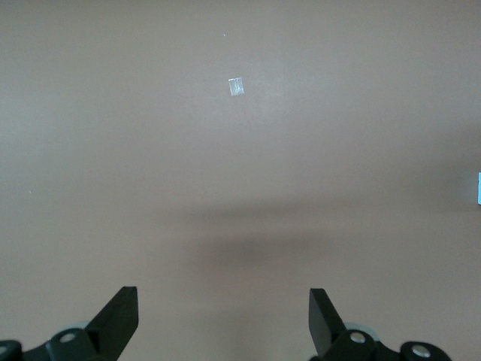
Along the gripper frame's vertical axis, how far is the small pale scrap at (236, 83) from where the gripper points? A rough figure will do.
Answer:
up by 21 centimeters
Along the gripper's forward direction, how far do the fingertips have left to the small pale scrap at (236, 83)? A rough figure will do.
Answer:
approximately 39 centimeters
